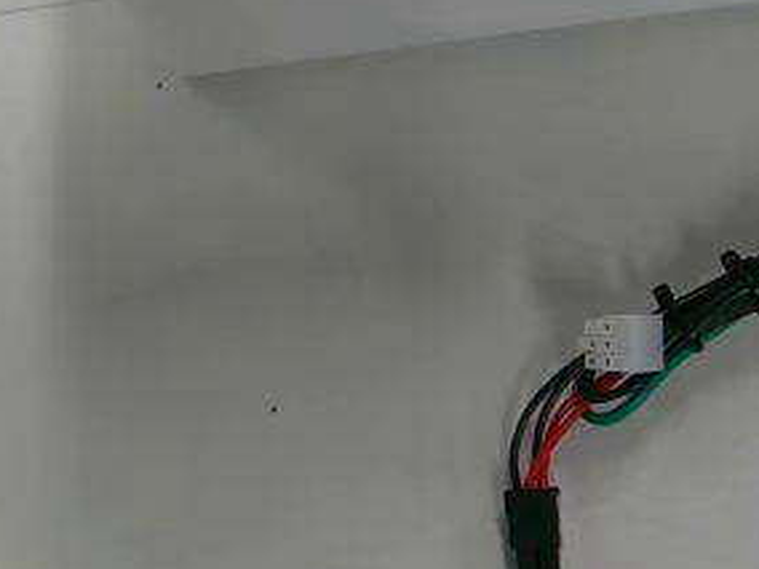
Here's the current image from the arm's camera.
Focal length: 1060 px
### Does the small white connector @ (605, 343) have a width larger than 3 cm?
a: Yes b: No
b: No

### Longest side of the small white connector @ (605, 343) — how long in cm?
2.1 cm

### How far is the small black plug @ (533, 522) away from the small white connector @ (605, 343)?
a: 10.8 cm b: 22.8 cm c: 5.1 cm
c: 5.1 cm

